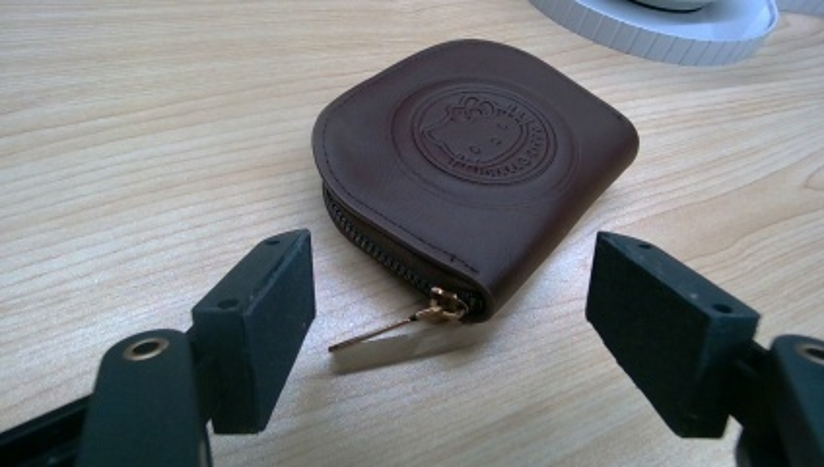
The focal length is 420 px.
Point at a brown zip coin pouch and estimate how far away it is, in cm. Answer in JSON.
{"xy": [471, 148], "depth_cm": 13.8}
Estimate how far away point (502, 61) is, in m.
0.17
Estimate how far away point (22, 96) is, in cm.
16.3
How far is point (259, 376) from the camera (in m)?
0.07
